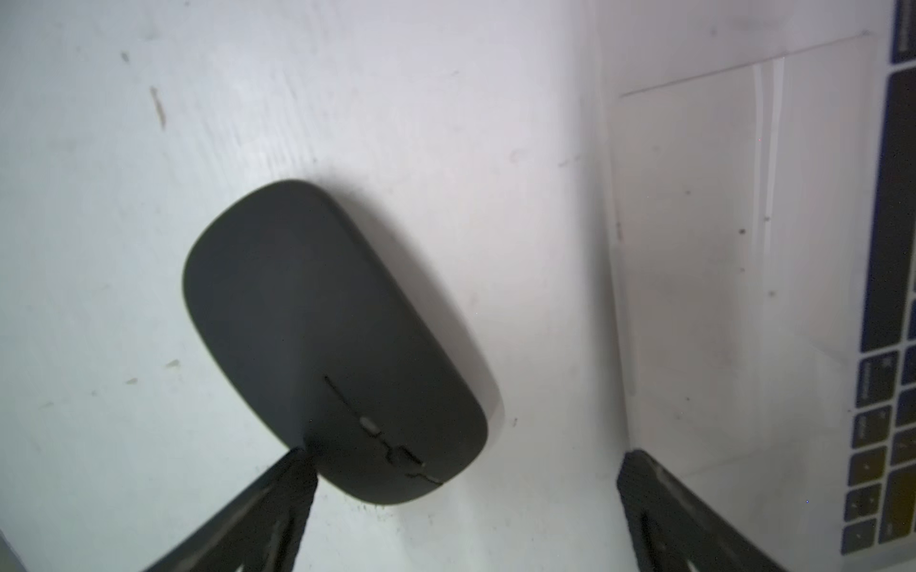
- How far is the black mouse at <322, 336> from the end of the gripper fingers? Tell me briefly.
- It's 5.4 centimeters.
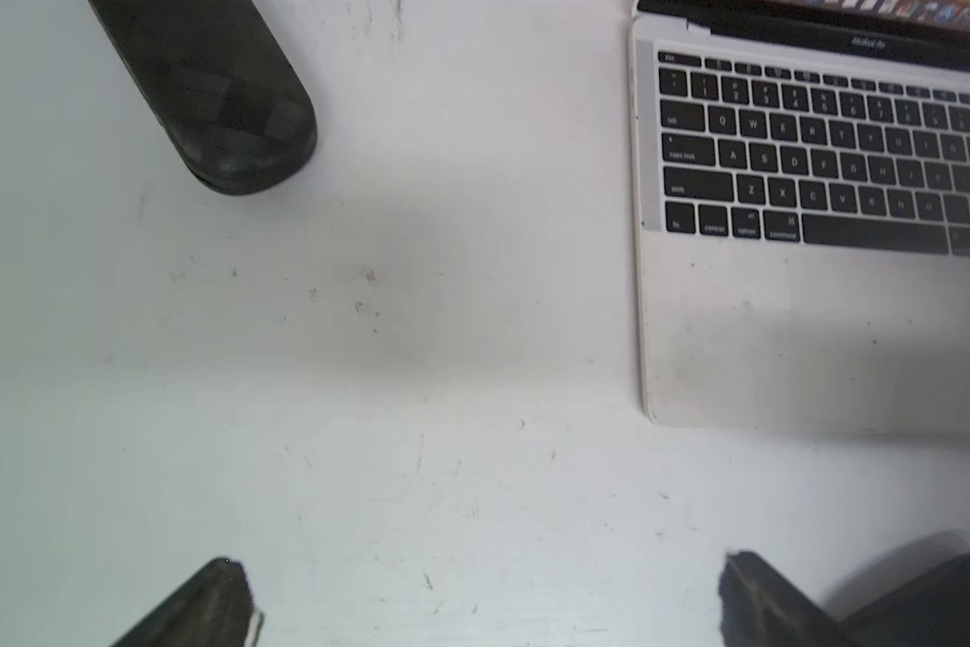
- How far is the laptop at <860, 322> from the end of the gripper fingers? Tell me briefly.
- It's 26.5 centimeters.
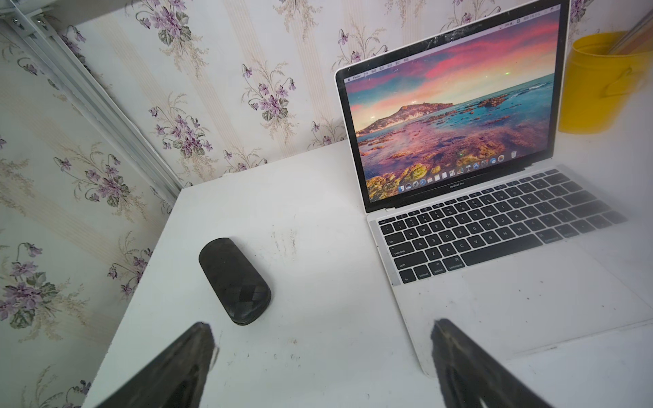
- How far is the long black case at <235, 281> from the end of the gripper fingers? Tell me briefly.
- It's 26.3 centimeters.
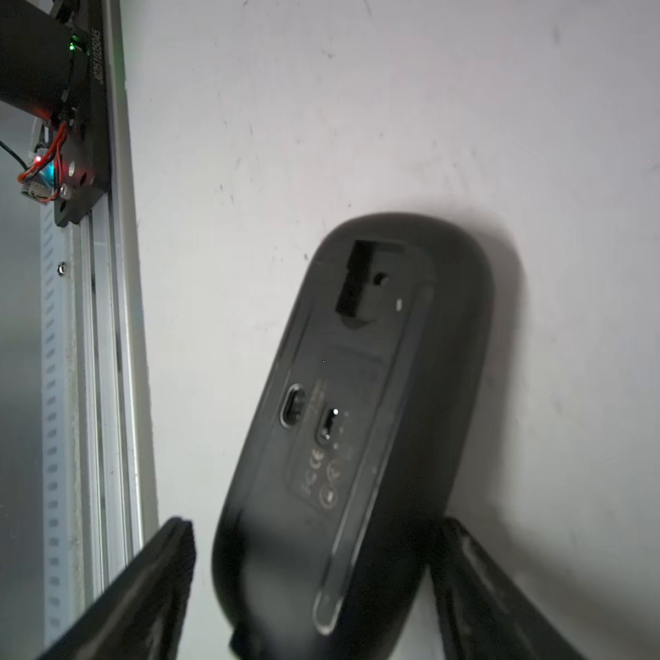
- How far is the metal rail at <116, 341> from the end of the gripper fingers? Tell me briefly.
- It's 16.3 centimeters.
